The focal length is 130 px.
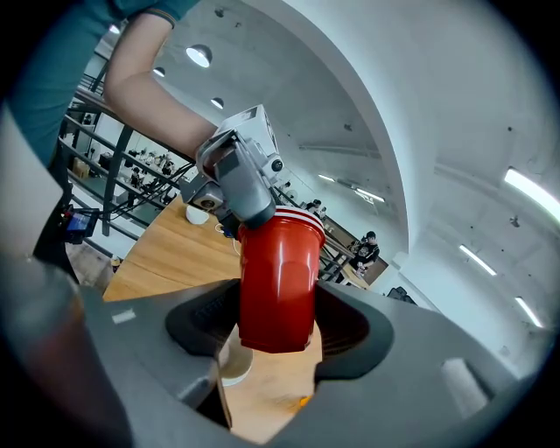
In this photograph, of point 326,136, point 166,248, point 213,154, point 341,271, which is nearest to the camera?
point 213,154

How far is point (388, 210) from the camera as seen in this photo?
459.4 cm

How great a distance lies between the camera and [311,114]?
11.372 ft

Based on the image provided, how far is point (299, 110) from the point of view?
11.999 ft

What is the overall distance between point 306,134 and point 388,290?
6753 millimetres

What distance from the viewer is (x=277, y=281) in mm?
72

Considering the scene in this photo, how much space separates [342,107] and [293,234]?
12.710ft

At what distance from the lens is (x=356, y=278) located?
6.168 ft

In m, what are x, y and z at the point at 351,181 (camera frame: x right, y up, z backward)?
(3.187, 1.672, -5.315)

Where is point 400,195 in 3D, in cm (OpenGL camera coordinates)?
(182.5, 35.9, -156.8)

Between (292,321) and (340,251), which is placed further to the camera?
(340,251)

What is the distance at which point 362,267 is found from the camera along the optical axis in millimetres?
2265

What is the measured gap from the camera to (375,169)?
3.487 meters

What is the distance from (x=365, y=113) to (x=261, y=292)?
1560 mm

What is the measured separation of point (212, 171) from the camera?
0.437ft

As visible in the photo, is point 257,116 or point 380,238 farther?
point 380,238

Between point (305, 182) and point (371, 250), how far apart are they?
491.1cm
